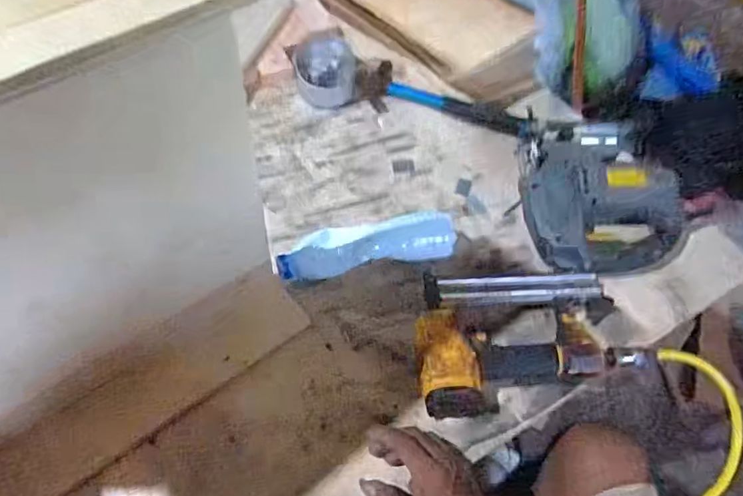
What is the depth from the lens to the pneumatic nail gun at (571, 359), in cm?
56.1
